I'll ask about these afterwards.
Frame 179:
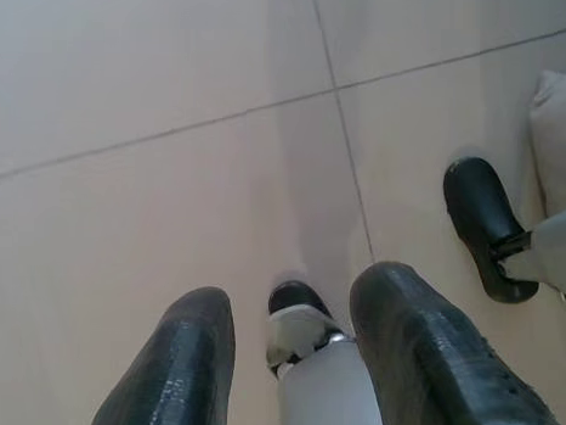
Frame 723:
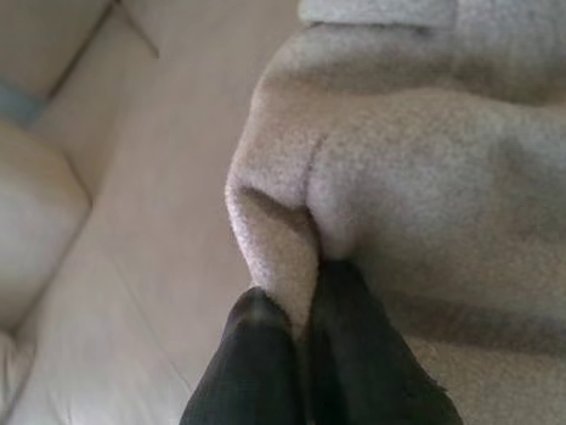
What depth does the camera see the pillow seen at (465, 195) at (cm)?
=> 7 cm, roughly.
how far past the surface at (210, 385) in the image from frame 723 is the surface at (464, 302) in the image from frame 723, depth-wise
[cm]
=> 3 cm behind.
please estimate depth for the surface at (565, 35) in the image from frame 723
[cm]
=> It's roughly 8 cm from the lens.
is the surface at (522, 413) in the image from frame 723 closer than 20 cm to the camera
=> yep
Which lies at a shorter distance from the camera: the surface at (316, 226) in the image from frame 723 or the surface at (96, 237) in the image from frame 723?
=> I'd say the surface at (316, 226) in the image from frame 723.
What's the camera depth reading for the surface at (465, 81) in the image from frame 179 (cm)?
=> Looks like 67 cm.
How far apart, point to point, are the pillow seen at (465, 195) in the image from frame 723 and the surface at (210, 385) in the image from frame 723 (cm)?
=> It comes to 5 cm.
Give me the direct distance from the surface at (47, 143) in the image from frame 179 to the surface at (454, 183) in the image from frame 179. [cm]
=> Around 54 cm.
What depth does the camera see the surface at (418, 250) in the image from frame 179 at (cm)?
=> The depth is 67 cm.
